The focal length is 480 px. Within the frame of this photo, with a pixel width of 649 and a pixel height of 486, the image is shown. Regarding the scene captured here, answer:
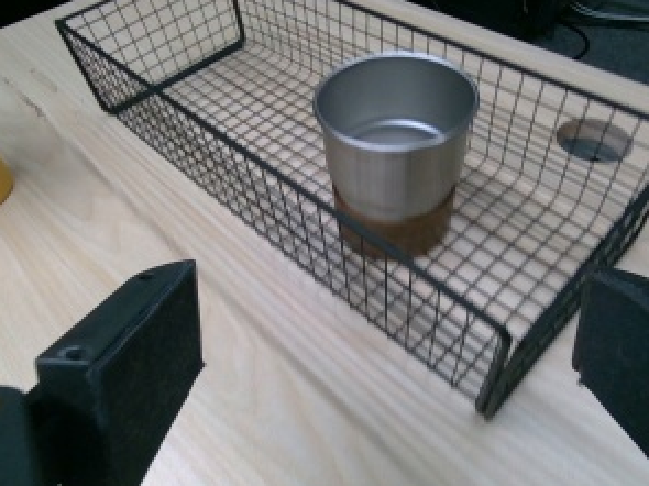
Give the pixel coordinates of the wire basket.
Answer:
(581, 284)

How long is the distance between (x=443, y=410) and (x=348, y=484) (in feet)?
0.176

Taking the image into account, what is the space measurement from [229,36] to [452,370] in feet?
1.263

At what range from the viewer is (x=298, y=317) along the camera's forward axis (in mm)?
256

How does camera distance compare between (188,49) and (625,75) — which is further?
(625,75)

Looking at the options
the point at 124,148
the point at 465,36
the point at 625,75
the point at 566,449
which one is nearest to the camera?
the point at 566,449

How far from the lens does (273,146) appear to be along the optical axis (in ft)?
1.153

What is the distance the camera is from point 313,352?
0.241 m

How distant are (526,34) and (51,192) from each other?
1735 millimetres

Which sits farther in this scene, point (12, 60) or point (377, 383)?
point (12, 60)

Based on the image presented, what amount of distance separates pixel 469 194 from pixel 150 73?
0.307 metres

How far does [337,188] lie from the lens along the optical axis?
247 mm

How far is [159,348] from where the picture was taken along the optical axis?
3.18 inches

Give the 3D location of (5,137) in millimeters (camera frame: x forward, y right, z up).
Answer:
(392, -257, 85)

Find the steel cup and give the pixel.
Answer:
(397, 141)

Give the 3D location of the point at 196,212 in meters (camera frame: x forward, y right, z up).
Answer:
(0.314, -0.083, 0.020)

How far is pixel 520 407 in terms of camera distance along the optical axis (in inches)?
8.36

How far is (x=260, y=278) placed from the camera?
27.5 cm

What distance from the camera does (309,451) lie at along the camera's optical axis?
0.210m
